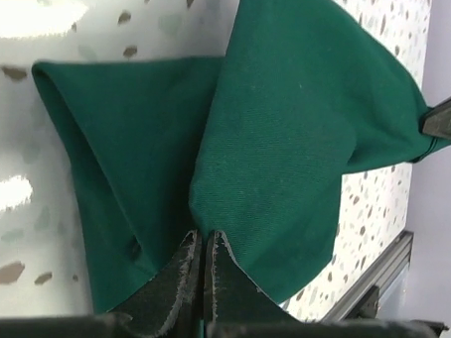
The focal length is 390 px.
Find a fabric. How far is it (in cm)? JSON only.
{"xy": [237, 143], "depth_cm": 17.2}
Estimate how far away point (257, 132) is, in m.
0.18
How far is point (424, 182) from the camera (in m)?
0.79
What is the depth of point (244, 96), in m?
0.18
